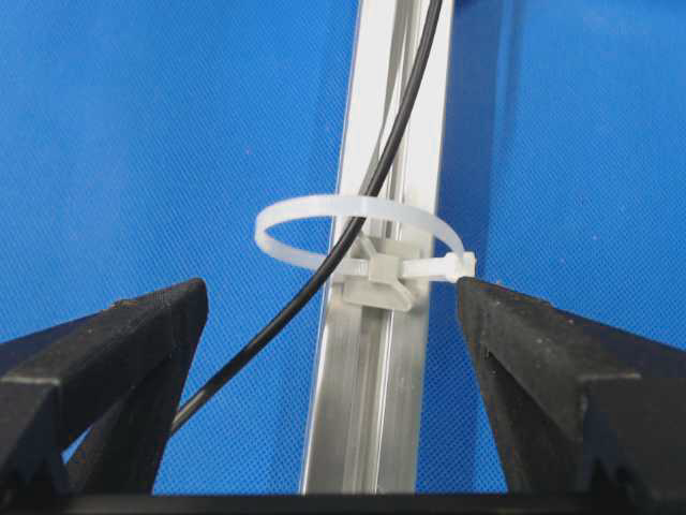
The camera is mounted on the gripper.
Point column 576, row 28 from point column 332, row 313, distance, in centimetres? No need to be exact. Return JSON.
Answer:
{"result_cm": 15}
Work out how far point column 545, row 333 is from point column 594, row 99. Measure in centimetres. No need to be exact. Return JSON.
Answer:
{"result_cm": 17}
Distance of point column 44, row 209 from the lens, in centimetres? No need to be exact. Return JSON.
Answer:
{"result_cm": 23}
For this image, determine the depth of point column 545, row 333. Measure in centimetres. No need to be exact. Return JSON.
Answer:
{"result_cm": 11}
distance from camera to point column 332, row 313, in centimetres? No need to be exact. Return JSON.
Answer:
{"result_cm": 20}
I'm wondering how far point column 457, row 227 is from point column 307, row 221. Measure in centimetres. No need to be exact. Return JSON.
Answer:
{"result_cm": 5}
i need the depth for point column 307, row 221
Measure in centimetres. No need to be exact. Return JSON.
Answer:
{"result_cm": 23}
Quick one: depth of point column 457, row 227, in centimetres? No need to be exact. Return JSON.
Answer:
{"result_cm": 24}
